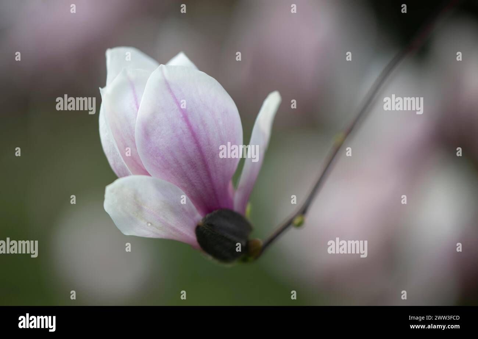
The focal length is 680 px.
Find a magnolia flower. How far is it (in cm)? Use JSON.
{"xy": [177, 153], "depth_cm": 26.7}
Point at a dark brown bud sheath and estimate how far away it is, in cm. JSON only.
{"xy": [224, 235], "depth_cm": 28.2}
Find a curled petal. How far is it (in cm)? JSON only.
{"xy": [189, 133], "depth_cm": 26.6}
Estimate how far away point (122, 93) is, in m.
0.267
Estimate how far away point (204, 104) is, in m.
0.264
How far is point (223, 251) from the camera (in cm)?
28.3
